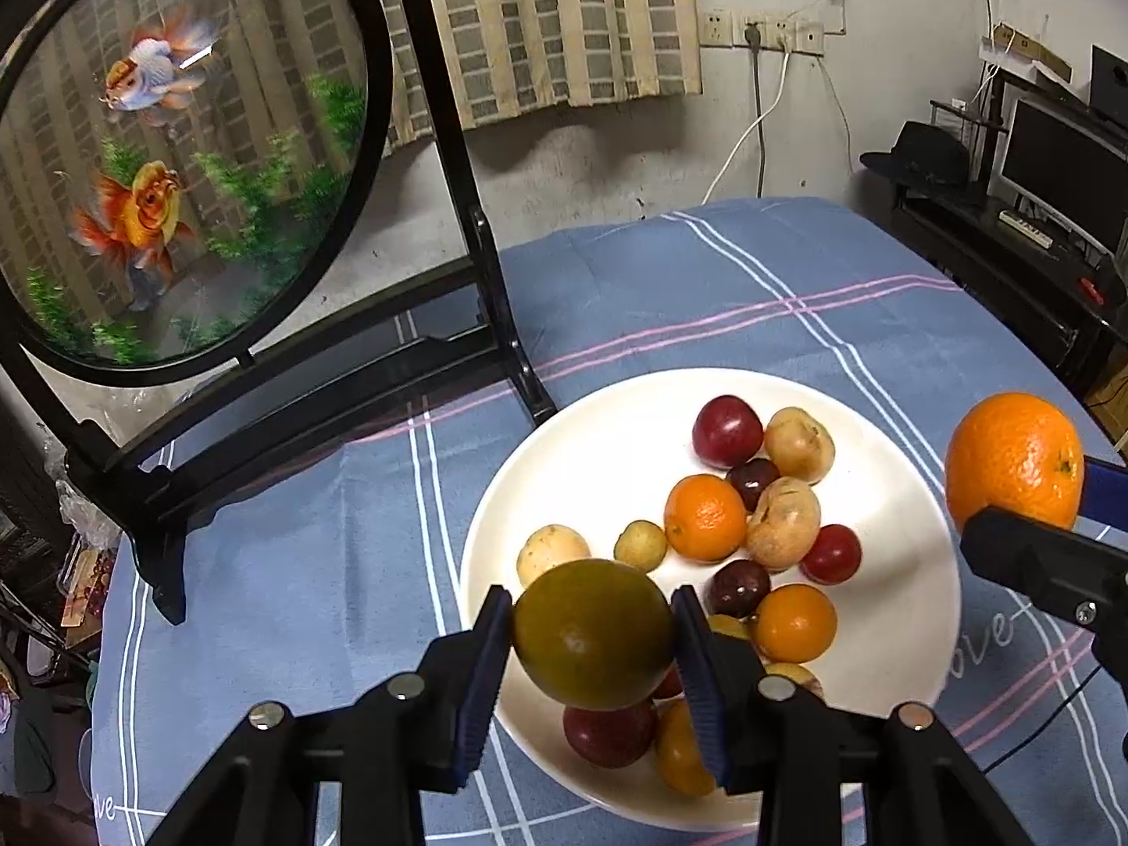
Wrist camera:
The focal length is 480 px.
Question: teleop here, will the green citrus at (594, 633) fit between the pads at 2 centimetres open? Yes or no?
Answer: No

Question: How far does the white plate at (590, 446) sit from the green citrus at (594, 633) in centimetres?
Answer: 19.2

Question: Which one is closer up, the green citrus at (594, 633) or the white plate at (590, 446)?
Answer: green citrus

